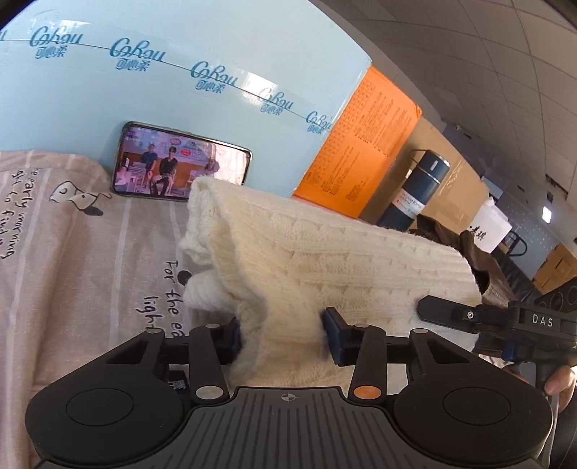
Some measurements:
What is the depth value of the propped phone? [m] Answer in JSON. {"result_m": 0.256}
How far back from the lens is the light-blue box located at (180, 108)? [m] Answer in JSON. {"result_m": 0.228}
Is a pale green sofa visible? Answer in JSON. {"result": false}
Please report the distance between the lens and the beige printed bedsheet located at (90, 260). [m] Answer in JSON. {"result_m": 0.140}
